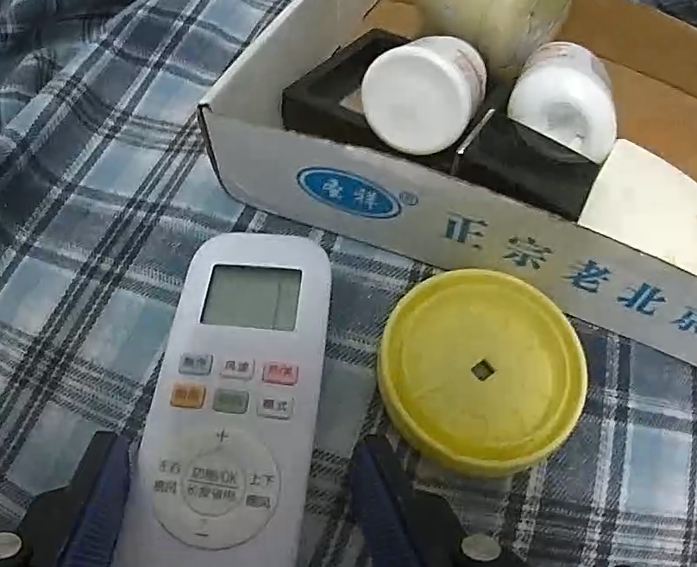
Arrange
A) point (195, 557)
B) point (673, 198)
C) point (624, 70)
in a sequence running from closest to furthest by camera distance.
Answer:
point (195, 557), point (673, 198), point (624, 70)

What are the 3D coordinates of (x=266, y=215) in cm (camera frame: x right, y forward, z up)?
(-2.7, 17.6, 2.3)

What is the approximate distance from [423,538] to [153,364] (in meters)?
0.093

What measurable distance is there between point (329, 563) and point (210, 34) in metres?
0.224

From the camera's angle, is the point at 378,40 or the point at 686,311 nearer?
the point at 686,311

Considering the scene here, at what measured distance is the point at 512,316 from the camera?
0.144 metres

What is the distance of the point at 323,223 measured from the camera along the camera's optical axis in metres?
0.167

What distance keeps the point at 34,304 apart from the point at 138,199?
54 millimetres

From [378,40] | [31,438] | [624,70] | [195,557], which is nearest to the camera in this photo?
[195,557]

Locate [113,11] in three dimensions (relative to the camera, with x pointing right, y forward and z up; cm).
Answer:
(-11.7, 23.6, 14.8)

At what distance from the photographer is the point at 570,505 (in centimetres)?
12.4

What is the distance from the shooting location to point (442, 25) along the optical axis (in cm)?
20.6

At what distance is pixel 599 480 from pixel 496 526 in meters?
0.034

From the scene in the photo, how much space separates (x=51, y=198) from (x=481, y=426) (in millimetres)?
170

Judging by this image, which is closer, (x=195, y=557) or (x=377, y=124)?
(x=195, y=557)

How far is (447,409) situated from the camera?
0.130 metres

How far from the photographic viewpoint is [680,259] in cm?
14.0

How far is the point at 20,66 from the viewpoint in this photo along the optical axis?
0.206 meters

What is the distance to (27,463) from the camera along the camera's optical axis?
12.0 cm

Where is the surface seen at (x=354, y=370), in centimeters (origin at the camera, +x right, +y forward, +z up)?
(0.2, 14.4, -2.4)

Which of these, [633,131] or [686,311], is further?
[633,131]

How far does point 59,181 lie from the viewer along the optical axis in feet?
0.599

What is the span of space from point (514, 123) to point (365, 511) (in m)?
0.126
